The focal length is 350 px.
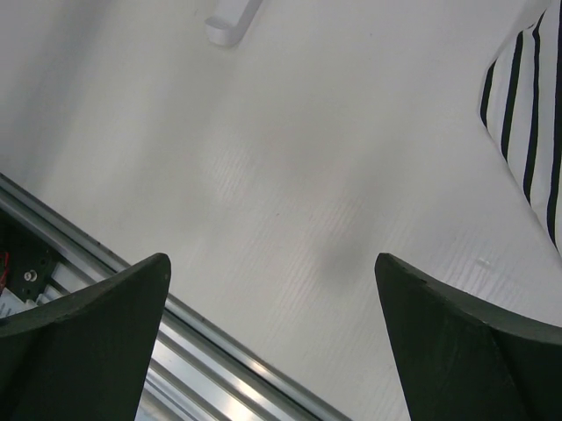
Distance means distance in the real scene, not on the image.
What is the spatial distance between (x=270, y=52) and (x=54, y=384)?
0.334 m

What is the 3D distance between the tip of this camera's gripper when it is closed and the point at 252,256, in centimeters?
18.6

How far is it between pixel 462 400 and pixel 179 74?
1.242 ft

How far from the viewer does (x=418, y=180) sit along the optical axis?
293 mm

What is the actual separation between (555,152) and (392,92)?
0.131 meters

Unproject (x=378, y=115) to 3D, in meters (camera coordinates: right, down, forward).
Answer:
(0.087, -0.088, 0.306)

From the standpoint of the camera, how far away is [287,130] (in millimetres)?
329

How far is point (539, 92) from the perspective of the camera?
0.809 ft

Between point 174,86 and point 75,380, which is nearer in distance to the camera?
point 75,380

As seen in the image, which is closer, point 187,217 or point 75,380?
point 75,380

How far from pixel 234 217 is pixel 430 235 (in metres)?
0.180

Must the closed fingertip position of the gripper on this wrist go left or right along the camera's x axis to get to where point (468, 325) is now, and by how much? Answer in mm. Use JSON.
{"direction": "right", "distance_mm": 47}

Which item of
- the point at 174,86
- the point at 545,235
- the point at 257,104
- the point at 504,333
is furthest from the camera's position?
the point at 174,86

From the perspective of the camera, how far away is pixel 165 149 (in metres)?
0.367

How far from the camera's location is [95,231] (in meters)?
0.387

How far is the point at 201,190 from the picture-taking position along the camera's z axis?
35.2 cm

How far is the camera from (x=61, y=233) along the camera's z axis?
0.398 meters

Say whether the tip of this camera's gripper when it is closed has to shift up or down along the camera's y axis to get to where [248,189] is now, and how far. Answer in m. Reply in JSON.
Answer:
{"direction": "up", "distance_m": 0.043}

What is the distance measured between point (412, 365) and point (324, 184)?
219 mm

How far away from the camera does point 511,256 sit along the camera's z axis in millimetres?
270

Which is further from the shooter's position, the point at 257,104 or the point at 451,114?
the point at 257,104

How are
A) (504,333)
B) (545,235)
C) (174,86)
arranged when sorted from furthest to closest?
(174,86), (545,235), (504,333)

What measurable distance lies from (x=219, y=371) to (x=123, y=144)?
10.39 inches

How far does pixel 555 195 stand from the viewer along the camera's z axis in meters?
0.243

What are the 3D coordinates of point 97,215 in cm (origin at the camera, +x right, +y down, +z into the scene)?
(-20.8, 0.2, 38.7)

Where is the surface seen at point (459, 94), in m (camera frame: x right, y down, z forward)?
(0.151, -0.101, 0.288)

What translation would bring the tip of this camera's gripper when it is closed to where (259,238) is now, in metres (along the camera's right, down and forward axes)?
(-0.017, 0.003, 0.182)
